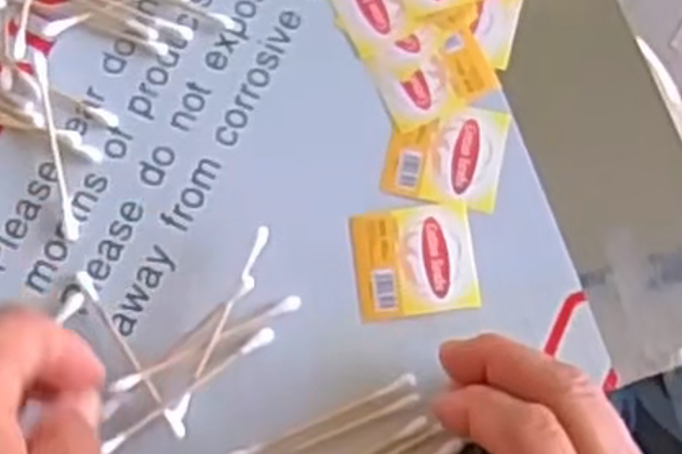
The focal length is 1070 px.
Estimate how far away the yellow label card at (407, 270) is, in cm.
39.3
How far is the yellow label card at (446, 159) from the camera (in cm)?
40.7
